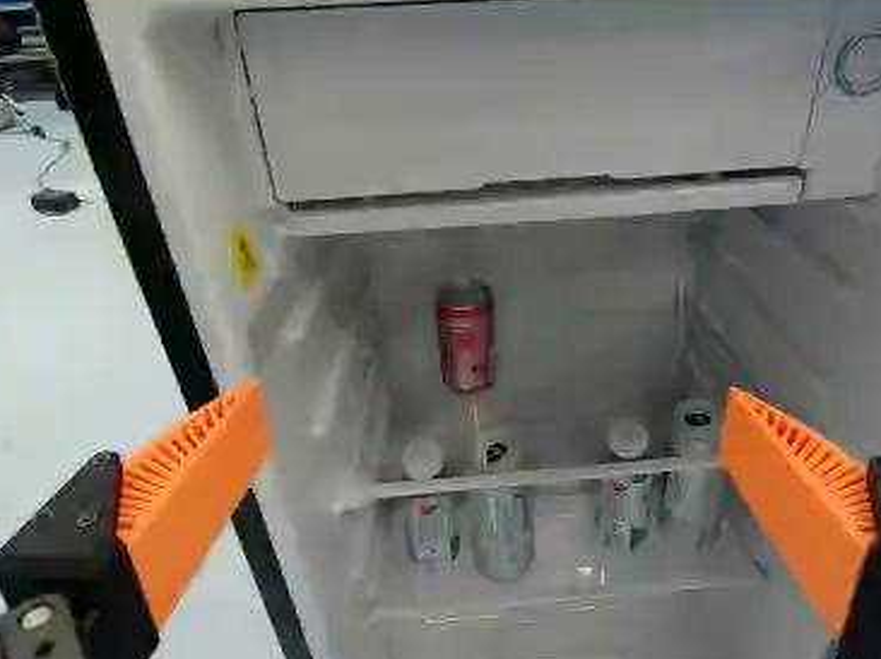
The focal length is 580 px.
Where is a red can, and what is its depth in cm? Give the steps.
Location: (468, 333)
Edges: (465, 285), (465, 395)
Apparent size = 395 - 285 = 110 px
True size: about 11.2 cm
Distance from the camera = focal length * true size / apparent size = 580 * 11.2 / 110 = 59.1 cm
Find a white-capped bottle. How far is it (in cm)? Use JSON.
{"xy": [427, 520], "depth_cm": 56.5}
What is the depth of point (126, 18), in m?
0.227
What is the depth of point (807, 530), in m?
0.135
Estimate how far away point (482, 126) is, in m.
0.336
